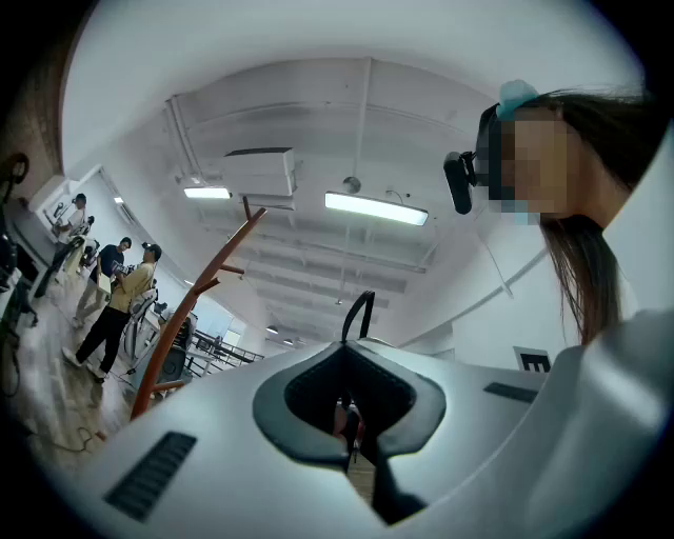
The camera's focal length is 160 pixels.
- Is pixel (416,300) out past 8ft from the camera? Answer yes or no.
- yes
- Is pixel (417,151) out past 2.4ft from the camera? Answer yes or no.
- yes
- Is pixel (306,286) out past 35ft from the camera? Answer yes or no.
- no
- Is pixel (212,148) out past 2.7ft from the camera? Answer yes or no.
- yes
